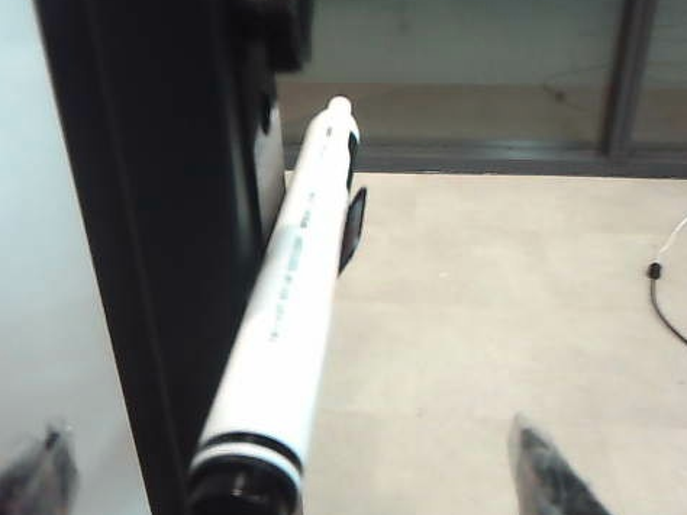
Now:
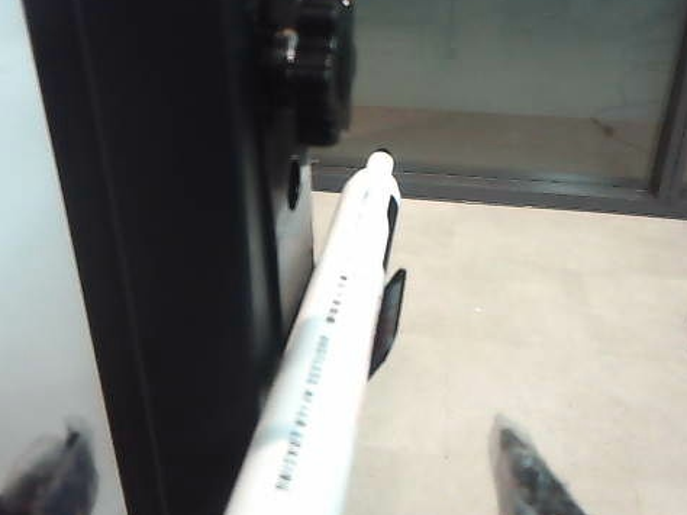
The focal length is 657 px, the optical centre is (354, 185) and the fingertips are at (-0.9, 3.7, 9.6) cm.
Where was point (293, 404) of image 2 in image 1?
[276, 286]
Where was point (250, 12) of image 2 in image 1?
out of view
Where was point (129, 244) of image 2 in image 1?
[129, 164]
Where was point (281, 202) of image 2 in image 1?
[257, 127]
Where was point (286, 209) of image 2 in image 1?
[261, 134]
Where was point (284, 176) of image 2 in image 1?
[258, 105]
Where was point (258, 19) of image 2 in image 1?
out of view
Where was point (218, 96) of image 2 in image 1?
[201, 29]
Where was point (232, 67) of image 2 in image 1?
[212, 3]
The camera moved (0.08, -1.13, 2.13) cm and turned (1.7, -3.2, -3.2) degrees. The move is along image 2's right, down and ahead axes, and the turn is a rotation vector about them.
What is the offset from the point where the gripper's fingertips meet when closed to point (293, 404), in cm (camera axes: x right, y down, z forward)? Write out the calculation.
Same point in image 1: (276, 286)
Lens distortion: small
Corrected for the turn = (276, 286) rotated by (-1.7, 3.2, 3.2) degrees = (307, 302)
Disparity in y = 302 − 404 = -102 px
Pixels from centre = 302 − 185 = 117 px
Depth = (focal length × move down − pixels from centre × move ahead) ÷ disparity = (657 × (-1.13) − 117 × 2.13) ÷ (-102) = (-742.41 − 249.21) ÷ (-102) = -991.62 ÷ (-102) = 9.7 cm
Right of the camera = (x − centre x) × depth ÷ focal length = (293 − 354) × 9.7 ÷ 657 = -0.9 cm
Down from the camera = (y − centre y) × depth ÷ focal length = (404 − 185) × 9.7 ÷ 657 = 3.2 cm
Offset = (right, down, depth) − fingertips = (-0.9, 3.2, 9.7) − (-0.9, 3.7, 9.6) = (0.0, -0.5, 0.1) cm
Between the fingers? yes
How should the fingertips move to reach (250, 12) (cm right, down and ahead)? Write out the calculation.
Same point in image 1: out of view, so can't triangulate
Depth by eye ≈ 8.5 cm
Right of the camera = (x − centre x) × depth ÷ focal length = (250 − 354) × 8.5 ÷ 657 = -1.3 cm
Down from the camera = (y − centre y) × depth ÷ focal length = (12 − 185) × 8.5 ÷ 657 = -2.2 cm
Offset = (right, down, depth) − fingertips = (-1.3, -2.2, 8.5) − (-0.9, 3.7, 9.6) = (-0.4, -5.9, -1.1) cm
Between the fingers? no
